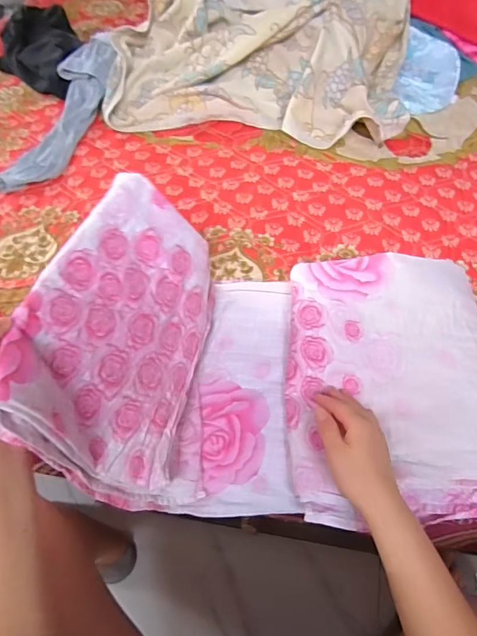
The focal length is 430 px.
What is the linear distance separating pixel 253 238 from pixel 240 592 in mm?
683

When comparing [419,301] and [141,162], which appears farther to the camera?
[141,162]

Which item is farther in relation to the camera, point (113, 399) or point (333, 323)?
point (333, 323)

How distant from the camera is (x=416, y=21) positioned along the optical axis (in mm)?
1053

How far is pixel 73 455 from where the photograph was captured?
406mm

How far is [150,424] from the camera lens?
0.490 metres

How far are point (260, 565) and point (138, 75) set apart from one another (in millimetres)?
1095

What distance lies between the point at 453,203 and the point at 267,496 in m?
0.627

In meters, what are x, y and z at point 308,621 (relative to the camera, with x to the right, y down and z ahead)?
(0.134, 0.581, 0.804)

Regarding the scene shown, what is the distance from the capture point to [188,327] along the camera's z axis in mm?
562

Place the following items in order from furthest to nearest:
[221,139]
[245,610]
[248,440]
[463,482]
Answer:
[221,139], [245,610], [248,440], [463,482]

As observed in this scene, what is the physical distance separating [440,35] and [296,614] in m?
1.354

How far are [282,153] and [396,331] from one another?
50.8 cm

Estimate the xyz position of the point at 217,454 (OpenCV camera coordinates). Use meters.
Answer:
(-0.025, 0.167, 0.525)

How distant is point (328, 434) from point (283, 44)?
2.797 feet

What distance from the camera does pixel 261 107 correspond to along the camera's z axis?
942mm

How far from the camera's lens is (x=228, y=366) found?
586 mm

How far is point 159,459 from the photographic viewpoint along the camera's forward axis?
47.5cm

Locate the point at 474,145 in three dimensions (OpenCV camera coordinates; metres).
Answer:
(0.512, -0.373, 0.907)

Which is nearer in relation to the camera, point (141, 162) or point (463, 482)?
point (463, 482)

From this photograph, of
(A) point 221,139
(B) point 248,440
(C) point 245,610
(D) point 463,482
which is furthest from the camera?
(A) point 221,139

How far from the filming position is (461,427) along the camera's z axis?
483mm

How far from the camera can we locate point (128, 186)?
1.696ft
